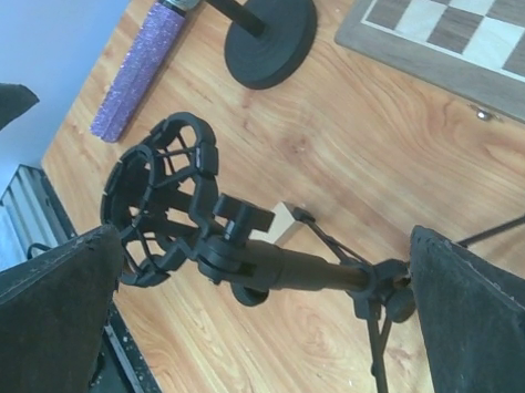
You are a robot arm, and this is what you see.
Follow the gripper's pointing line: does it get within 2 cm of the tripod stand seen at 213,249? Yes or no? no
gripper pushed 4 cm where it points... still short of the tripod stand seen at 213,249? Yes or no? no
